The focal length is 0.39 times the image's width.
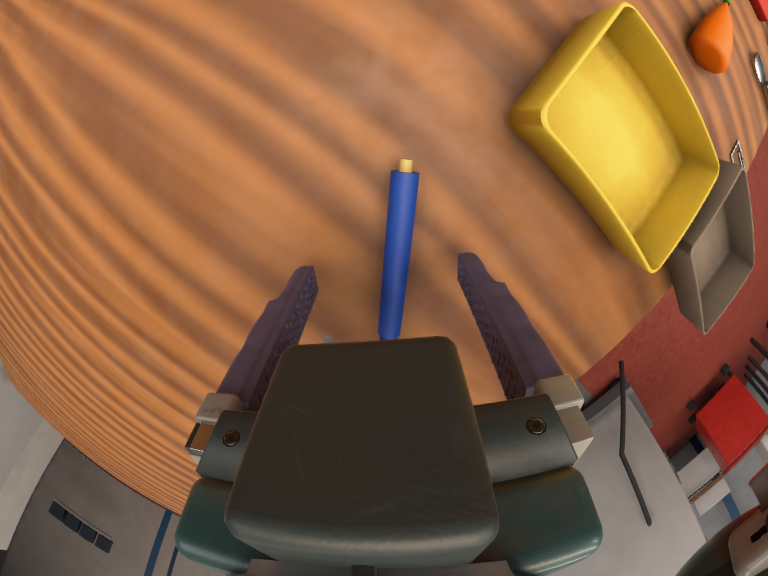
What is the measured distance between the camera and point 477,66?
0.428 ft

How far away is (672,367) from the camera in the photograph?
1.39 metres

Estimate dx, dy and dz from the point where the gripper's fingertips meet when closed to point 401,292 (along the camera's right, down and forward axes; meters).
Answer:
(0.010, 0.012, 0.015)

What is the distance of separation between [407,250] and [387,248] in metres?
0.01

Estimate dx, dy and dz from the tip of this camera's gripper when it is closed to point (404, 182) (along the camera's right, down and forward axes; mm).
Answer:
(10, -46, -18)

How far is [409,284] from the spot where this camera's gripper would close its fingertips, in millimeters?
34

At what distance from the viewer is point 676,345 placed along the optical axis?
128.3cm

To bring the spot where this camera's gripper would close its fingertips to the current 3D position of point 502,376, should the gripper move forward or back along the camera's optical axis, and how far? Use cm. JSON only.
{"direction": "back", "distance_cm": 7.4}

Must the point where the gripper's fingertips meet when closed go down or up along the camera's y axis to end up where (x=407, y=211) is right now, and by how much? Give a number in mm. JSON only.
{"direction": "up", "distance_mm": 32}

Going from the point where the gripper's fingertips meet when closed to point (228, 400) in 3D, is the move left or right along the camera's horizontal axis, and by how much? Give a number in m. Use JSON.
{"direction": "left", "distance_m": 0.047}

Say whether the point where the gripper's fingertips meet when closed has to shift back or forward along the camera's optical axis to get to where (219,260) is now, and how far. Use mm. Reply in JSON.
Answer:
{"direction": "forward", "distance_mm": 19}

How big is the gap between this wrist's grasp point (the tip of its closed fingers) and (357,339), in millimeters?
73

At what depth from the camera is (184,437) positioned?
31.0 centimetres

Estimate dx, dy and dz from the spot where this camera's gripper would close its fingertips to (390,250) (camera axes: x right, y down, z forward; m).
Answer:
(0.002, -0.012, 0.002)

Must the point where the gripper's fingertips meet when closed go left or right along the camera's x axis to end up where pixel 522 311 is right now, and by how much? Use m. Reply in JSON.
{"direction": "right", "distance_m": 0.052}

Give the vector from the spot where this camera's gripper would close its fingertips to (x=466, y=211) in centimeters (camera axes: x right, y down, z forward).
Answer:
(4.9, -3.8, 0.5)

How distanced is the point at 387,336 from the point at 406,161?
0.366 ft

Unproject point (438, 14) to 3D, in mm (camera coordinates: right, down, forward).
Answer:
(30, -152, 115)

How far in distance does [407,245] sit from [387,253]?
0.042ft

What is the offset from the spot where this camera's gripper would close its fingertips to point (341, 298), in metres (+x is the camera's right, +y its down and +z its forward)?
(-0.030, 0.016, 0.034)
